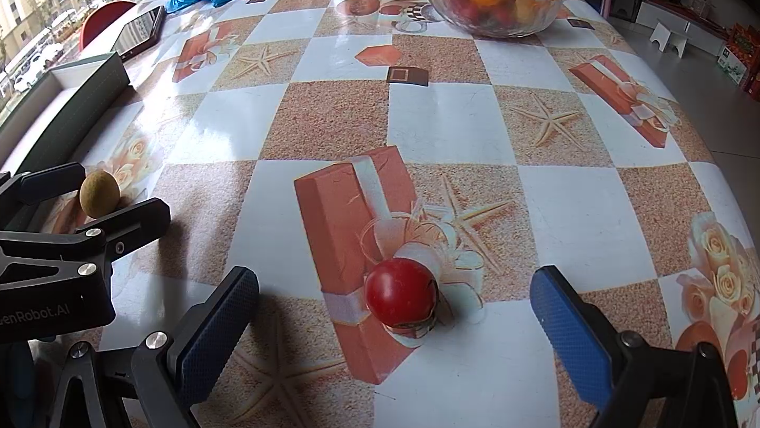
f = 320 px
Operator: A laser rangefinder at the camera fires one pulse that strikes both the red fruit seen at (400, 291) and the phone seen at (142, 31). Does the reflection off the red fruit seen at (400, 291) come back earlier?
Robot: yes
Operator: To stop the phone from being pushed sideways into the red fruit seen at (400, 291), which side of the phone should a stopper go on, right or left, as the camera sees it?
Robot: right
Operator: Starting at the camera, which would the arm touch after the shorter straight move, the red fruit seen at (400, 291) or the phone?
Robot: the red fruit
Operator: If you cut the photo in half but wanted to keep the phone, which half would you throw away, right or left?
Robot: right
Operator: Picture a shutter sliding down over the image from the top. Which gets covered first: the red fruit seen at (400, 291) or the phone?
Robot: the phone
